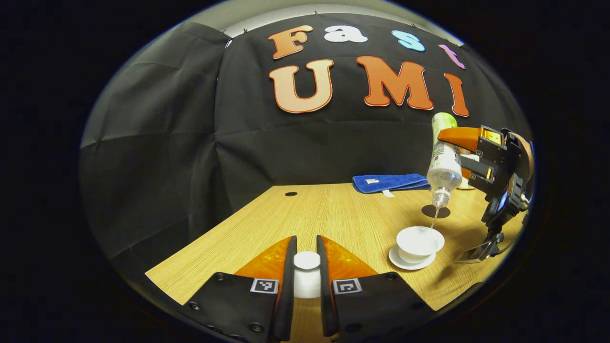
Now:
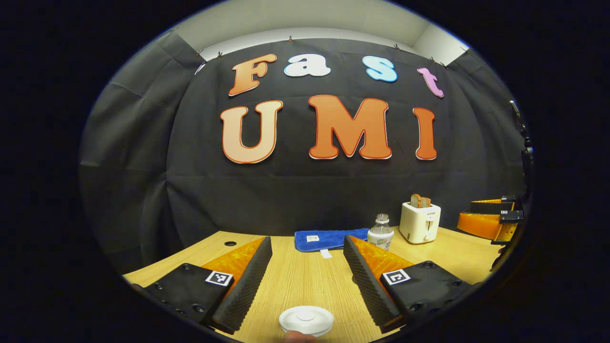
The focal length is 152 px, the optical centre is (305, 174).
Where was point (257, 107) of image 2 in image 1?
[308, 65]
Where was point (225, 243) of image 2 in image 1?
[285, 194]
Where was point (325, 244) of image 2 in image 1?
[386, 185]
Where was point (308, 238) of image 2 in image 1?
[367, 181]
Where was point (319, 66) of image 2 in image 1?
[356, 35]
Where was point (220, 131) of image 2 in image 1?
[271, 88]
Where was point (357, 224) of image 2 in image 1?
[408, 170]
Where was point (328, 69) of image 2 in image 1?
[365, 38]
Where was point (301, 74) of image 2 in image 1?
[342, 40]
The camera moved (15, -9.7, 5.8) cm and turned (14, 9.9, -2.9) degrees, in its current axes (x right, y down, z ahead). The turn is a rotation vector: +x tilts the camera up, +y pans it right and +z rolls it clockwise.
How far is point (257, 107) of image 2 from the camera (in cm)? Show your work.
Same point in image 1: (308, 65)
Lens distortion: too large to triangulate
Depth by eye ≈ 61.3 cm
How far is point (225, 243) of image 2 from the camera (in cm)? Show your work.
Same point in image 1: (285, 194)
Lens distortion: too large to triangulate
Depth by eye ≈ 54.8 cm
